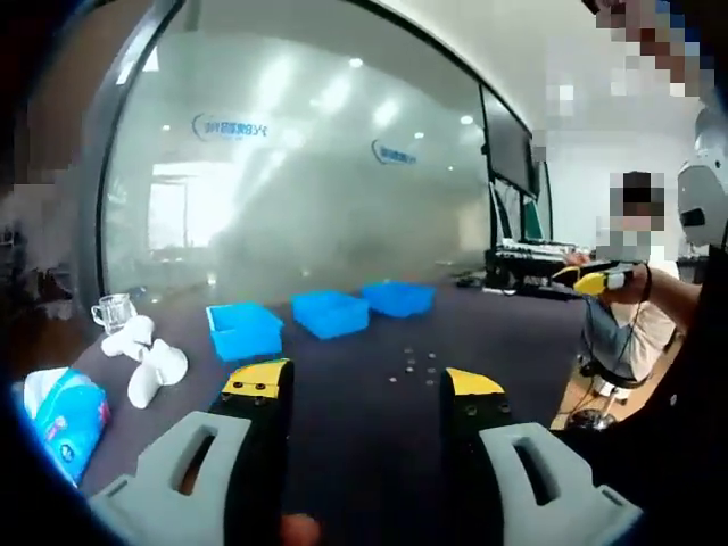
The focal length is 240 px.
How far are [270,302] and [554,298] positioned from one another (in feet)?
2.88

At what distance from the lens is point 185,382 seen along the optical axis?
0.751 feet

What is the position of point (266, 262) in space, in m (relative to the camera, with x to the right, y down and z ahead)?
(-0.306, -0.004, 0.666)

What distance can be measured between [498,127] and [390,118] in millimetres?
451

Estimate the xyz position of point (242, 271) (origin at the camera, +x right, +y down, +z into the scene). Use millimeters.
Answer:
(-366, 22, 623)

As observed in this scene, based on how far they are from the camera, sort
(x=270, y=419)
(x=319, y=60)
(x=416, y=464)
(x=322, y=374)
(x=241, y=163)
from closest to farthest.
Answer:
(x=270, y=419)
(x=416, y=464)
(x=322, y=374)
(x=241, y=163)
(x=319, y=60)

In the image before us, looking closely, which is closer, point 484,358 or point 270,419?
point 270,419

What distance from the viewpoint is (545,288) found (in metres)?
0.64

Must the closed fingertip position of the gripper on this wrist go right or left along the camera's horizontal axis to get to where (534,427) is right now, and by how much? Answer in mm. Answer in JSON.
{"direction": "right", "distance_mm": 56}

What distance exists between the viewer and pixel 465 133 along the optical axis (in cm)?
125.6

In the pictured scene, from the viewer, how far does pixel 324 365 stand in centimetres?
33.0

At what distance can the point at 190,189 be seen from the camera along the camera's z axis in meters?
0.50

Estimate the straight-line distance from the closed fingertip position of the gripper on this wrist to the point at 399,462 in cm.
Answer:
12.4

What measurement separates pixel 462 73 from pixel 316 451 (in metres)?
2.02

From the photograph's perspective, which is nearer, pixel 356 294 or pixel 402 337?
pixel 402 337

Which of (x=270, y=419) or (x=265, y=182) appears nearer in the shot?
(x=270, y=419)

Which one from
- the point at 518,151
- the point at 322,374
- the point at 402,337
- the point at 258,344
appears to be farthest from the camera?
the point at 518,151

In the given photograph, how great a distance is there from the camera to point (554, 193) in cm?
282.0

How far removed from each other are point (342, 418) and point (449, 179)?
1210mm

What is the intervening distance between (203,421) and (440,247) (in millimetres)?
1178

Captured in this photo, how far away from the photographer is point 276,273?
687 millimetres

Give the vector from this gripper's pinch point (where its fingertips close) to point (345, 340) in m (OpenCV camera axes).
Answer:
(-0.044, 0.091, 0.301)

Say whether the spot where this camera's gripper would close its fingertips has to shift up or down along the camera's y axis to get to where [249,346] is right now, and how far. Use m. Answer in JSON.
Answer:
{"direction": "down", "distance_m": 0.078}

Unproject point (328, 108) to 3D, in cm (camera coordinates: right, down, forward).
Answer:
(-15.1, -54.5, 71.8)

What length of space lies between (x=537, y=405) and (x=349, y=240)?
73.6cm

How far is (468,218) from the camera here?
1300 millimetres

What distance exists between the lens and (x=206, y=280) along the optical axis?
558 millimetres
